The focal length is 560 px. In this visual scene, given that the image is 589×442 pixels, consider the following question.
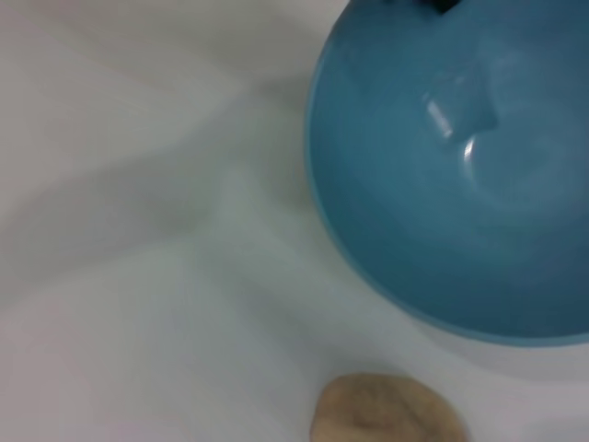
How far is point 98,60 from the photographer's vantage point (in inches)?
14.51

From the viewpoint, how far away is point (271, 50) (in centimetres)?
36.8

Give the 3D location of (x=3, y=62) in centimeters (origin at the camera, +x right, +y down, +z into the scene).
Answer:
(-19.7, -10.6, 37.1)

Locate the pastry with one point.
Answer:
[386, 415]

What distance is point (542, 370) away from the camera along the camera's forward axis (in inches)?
10.58

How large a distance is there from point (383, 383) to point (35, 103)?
269 millimetres

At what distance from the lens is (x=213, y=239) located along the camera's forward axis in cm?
30.3

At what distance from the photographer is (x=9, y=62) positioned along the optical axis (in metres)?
0.371

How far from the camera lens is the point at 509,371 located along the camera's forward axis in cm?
27.0

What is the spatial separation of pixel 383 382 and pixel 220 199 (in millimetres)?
132

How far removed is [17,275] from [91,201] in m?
0.055

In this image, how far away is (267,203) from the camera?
1.021ft

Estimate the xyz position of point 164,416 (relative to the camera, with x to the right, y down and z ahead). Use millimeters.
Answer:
(-64, 92, 265)

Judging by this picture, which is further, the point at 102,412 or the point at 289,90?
the point at 289,90

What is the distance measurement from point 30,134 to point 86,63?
0.063 metres

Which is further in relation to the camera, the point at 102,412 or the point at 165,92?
the point at 165,92

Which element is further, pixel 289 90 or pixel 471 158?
pixel 289 90

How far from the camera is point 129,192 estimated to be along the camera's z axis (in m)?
0.317

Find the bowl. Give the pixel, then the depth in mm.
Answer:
(460, 184), 268 mm
